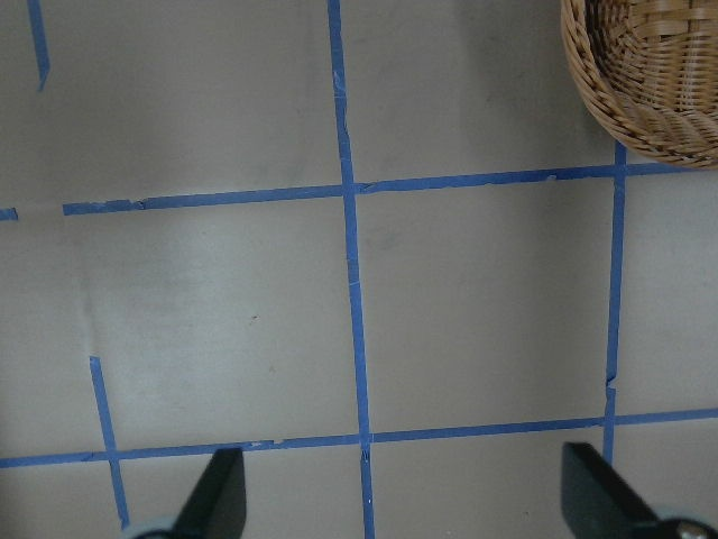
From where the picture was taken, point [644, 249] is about 18 inches away.
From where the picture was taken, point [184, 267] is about 18 inches away.
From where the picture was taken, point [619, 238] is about 18 inches away.
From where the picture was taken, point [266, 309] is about 19 inches away.
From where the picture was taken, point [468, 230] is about 18 inches away.
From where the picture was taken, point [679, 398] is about 20 inches away.
